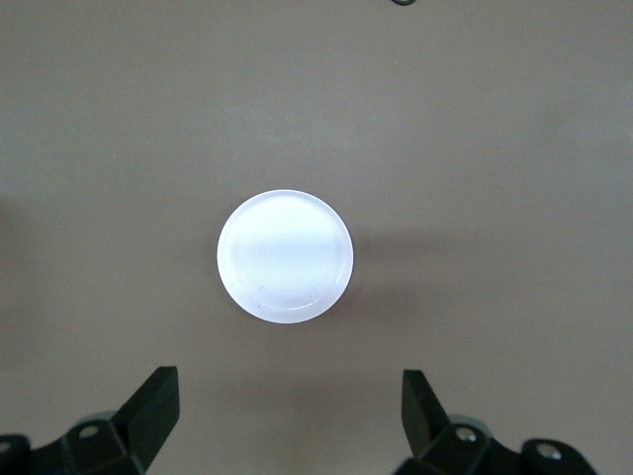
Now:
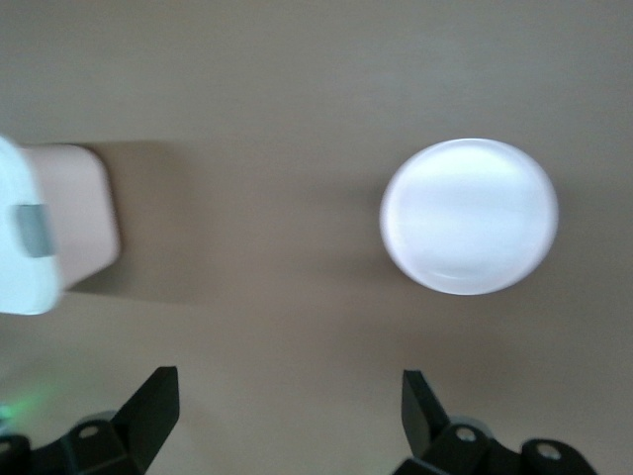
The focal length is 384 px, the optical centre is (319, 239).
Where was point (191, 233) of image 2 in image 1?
[24, 291]
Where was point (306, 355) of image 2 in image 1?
hidden
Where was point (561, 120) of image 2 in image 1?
[350, 174]
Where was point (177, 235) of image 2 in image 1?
[7, 294]
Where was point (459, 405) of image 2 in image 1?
[304, 426]
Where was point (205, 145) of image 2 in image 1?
[38, 201]
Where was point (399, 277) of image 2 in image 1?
[238, 314]
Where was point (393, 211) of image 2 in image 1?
[226, 254]
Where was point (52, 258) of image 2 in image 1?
out of view
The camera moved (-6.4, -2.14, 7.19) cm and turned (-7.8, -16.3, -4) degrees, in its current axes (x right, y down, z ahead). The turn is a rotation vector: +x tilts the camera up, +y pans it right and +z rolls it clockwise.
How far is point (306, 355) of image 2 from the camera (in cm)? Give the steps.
Same point in image 1: hidden, so can't triangulate
Depth by eye: about 57.2 cm
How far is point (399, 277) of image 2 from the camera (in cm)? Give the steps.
Same point in image 1: (238, 314)
Lens distortion: small
Without the rotation = (238, 314) rotated by (7.8, 16.3, 4) degrees = (346, 258)
Shift in x = 346 - 399 = -53 px
Pixels from centre = 346 - 319 = 27 px
Depth = (focal length * move right - pixels from centre * move ahead) / shift = (384 * (-6.4) - 27 * 7.19) / (-53) = (-2457.6 - 194.13) / (-53) = -2651.73 / (-53) = 50.0 cm
